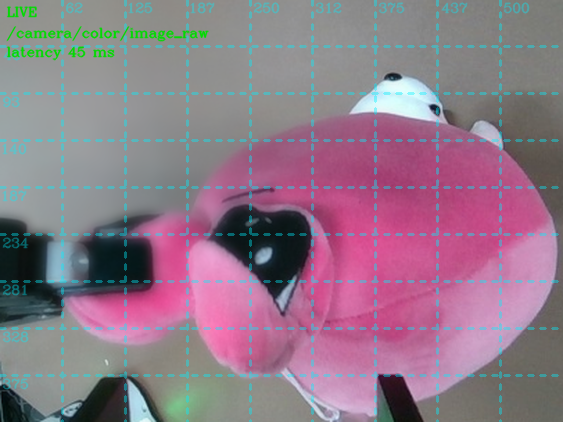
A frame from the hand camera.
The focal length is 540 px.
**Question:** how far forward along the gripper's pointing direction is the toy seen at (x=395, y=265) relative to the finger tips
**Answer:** 4.5 cm

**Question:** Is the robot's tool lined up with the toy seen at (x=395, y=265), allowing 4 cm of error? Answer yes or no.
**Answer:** No

